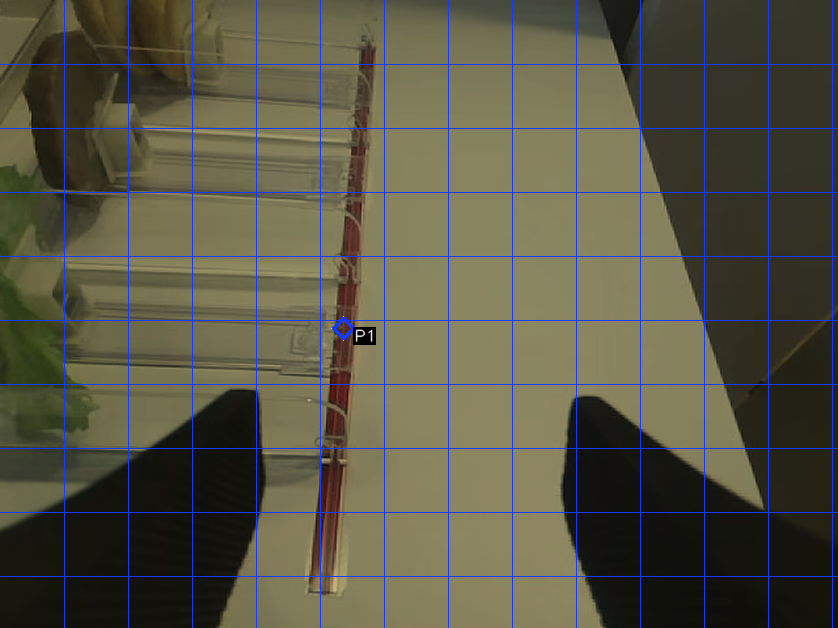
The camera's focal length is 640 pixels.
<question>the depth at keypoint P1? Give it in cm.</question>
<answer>34.0 centimetres</answer>
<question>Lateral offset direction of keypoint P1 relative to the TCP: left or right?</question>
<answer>left</answer>
